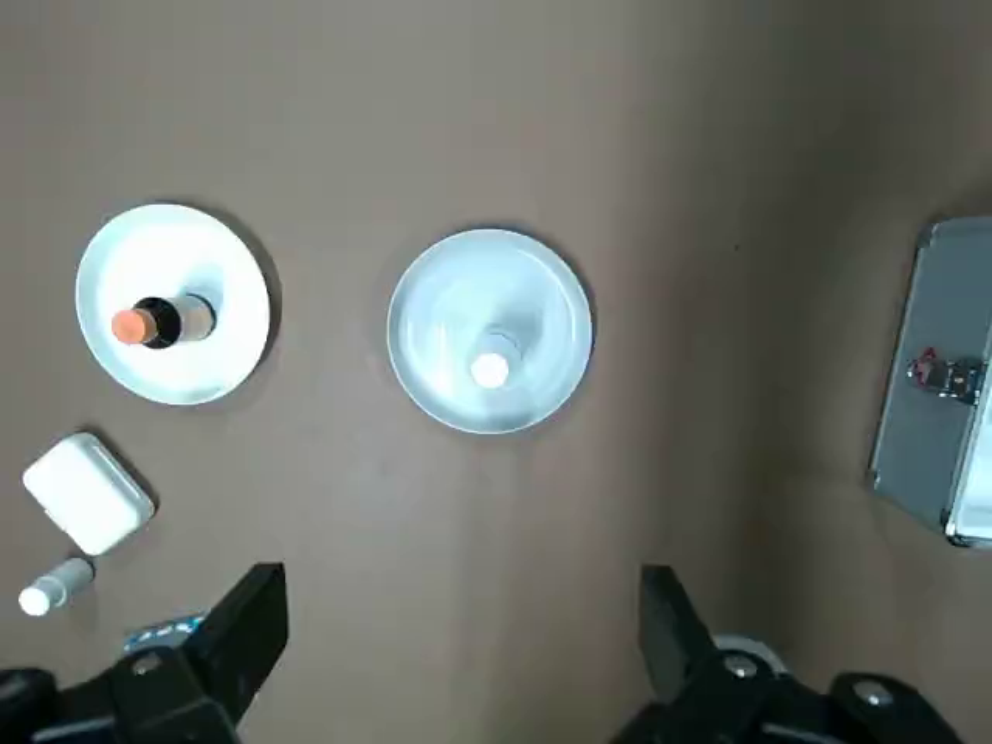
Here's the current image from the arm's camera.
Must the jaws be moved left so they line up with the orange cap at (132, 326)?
yes
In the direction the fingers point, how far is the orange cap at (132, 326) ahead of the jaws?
32.0 cm
